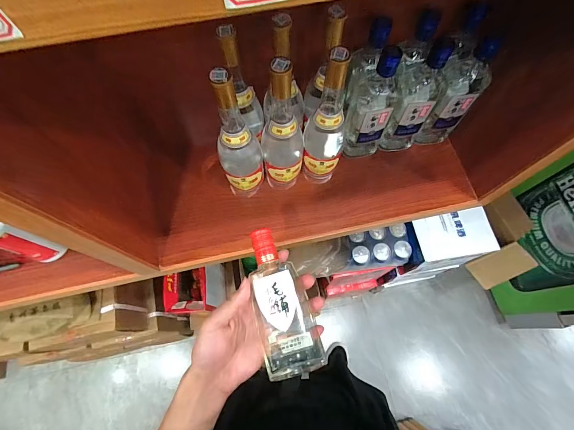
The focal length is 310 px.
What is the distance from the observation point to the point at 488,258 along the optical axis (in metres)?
1.407

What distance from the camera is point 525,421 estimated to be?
1373 mm

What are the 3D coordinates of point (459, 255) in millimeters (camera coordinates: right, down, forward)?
(536, 127, 966)

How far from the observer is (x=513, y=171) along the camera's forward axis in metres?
0.510

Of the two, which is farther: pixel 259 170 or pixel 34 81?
pixel 259 170

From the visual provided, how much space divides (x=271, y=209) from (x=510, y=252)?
46.58 inches

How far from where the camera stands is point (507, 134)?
0.504 m

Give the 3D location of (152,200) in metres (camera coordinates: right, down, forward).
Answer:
(-0.247, -0.026, 0.570)

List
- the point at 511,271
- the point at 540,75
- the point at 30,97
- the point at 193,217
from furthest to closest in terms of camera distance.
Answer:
the point at 511,271, the point at 193,217, the point at 540,75, the point at 30,97

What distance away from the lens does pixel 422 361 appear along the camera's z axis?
1.455 metres

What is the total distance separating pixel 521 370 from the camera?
1.422 metres

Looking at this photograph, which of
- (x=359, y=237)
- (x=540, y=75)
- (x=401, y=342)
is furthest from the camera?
(x=401, y=342)

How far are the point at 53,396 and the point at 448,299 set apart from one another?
75.20 inches

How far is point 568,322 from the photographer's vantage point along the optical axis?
1120mm

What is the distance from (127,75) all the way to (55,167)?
215mm

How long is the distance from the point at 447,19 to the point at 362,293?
50.20 inches

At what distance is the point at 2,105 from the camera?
28.2 cm

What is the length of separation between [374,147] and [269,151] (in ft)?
0.706

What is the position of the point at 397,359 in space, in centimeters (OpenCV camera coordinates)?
(52.2, 68.4, 146.8)

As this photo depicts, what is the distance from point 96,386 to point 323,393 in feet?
4.727

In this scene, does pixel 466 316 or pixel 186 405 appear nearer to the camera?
pixel 186 405

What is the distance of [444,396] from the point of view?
1400mm

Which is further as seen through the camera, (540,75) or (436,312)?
(436,312)
